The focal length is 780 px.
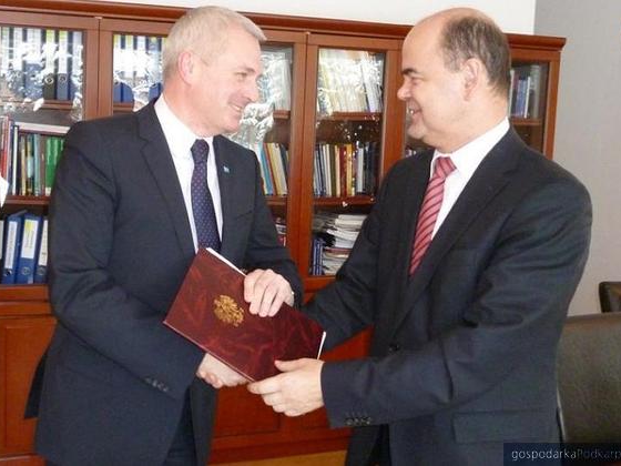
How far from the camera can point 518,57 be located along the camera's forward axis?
3.73m

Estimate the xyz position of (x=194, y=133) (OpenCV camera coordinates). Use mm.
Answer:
(-287, -246, 1947)

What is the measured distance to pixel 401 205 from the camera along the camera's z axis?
1863 millimetres

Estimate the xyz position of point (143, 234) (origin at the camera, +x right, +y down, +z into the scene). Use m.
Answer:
(-0.38, 0.00, 1.79)

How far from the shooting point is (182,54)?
74.9 inches

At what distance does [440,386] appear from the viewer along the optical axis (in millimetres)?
1547

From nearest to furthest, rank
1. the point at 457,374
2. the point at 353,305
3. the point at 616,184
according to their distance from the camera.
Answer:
the point at 457,374
the point at 353,305
the point at 616,184

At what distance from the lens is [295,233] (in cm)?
350

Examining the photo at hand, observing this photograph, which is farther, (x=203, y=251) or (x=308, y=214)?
(x=308, y=214)

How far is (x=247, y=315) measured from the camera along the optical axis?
68.3 inches

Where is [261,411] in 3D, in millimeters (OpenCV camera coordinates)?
(-221, 797, 3515)

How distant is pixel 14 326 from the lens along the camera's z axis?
3128 millimetres

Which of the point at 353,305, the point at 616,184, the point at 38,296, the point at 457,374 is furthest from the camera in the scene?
the point at 616,184

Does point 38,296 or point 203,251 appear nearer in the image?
point 203,251

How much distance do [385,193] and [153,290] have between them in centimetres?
62

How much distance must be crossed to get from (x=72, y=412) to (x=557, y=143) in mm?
3999

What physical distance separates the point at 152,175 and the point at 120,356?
16.4 inches

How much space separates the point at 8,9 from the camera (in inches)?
118

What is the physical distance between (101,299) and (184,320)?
0.74 ft

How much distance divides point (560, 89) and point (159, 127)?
3.79 metres

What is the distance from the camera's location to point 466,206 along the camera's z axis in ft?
5.39

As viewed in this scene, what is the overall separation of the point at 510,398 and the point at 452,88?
66 cm

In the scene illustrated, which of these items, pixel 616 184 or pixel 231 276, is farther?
pixel 616 184
